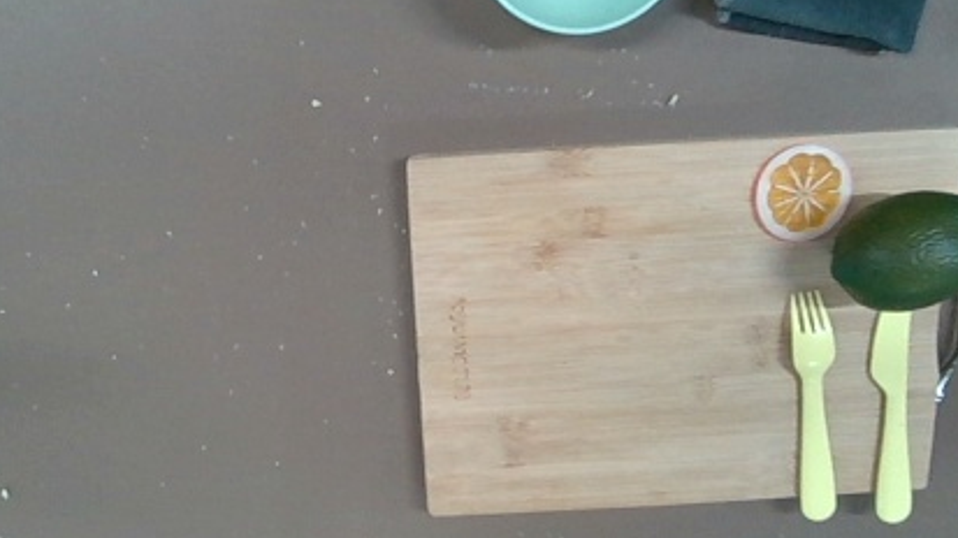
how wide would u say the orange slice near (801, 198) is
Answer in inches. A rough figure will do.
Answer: around 2 in
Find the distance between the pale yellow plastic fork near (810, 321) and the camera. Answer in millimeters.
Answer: around 543 mm
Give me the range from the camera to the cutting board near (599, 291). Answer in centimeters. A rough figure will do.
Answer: around 55 cm
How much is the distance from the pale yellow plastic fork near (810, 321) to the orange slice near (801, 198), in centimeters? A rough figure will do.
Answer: around 8 cm
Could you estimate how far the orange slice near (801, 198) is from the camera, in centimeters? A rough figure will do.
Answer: around 53 cm
